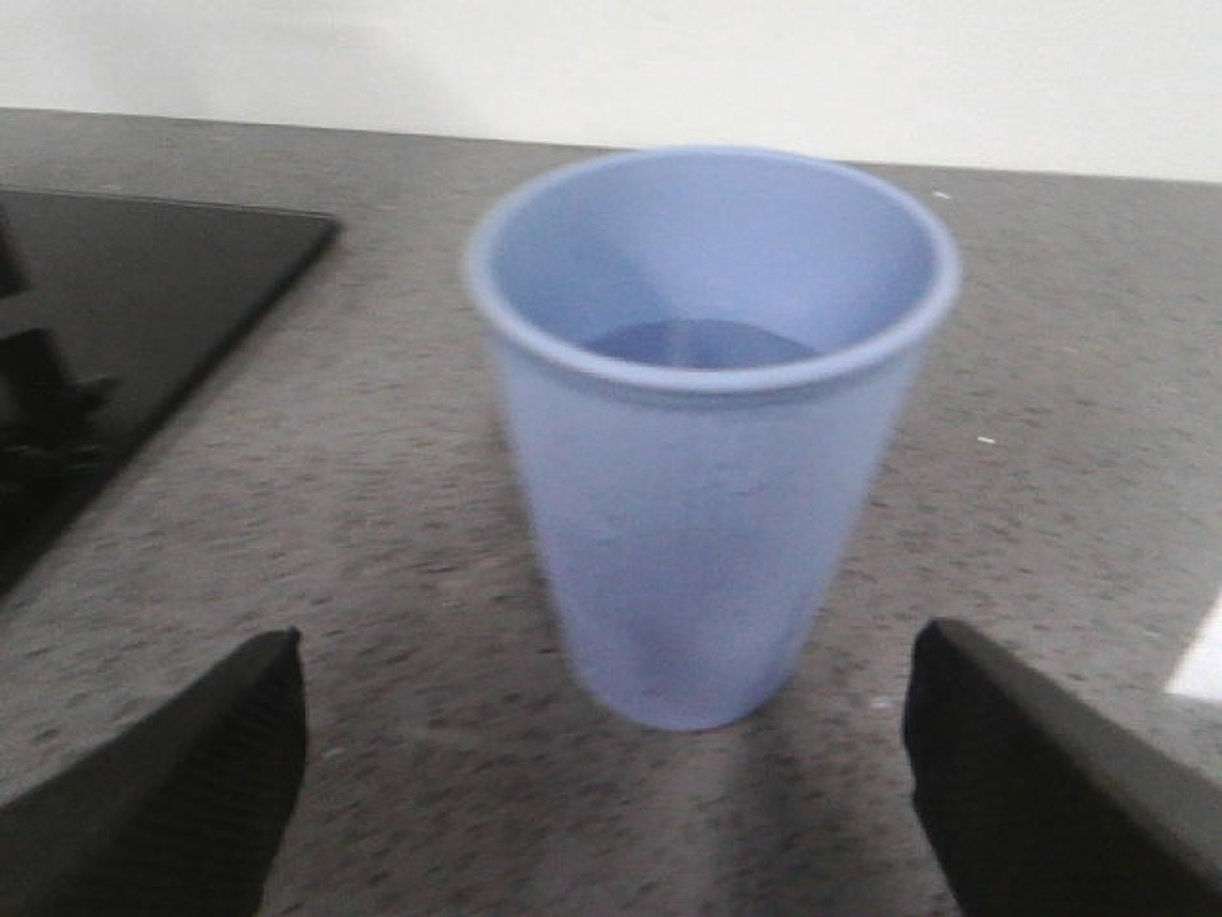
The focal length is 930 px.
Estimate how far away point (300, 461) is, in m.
0.282
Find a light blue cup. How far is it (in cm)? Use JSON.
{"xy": [711, 419], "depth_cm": 13.6}
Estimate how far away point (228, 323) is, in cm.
32.7
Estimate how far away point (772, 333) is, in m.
0.203
